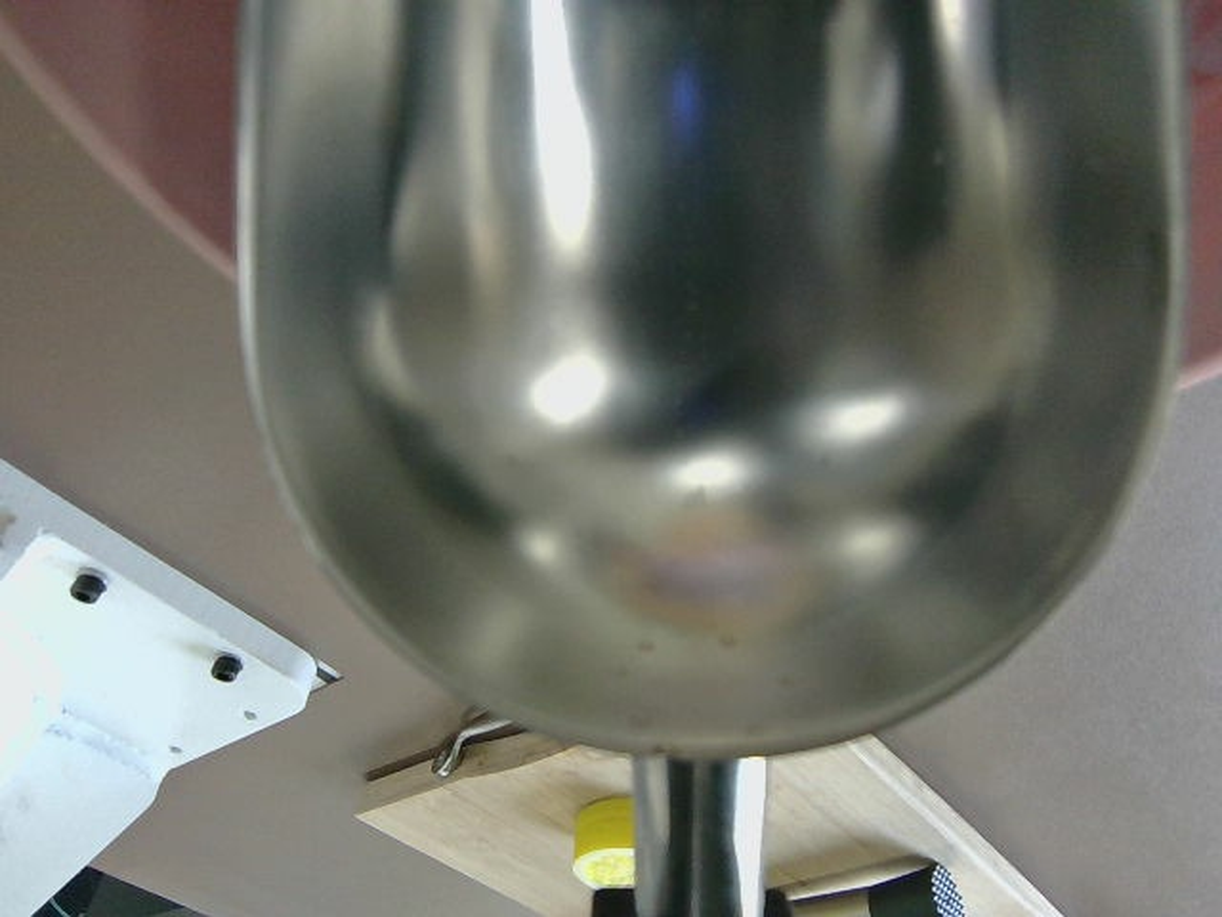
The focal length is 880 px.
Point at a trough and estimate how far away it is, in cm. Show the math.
Position in the image: (705, 342)
Edge pixels: (272, 458), (1142, 458)
Apparent span = 1142 - 272 = 870 px
Physical span ≈ 11.6 cm
Distance = focal length × physical span / apparent span = 880 × 11.6 / 870 = 11.7 cm
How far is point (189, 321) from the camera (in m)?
0.254
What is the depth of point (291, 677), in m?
0.357
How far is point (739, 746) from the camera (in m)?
0.102
